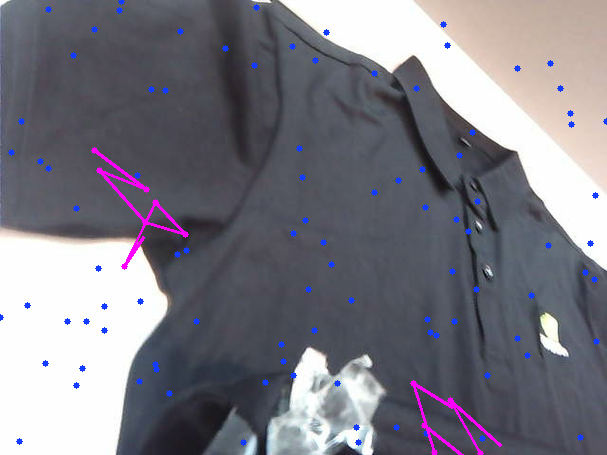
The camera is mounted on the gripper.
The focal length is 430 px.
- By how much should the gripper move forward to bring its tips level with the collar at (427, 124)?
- 30.7 centimeters
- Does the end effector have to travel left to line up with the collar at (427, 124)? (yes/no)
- no
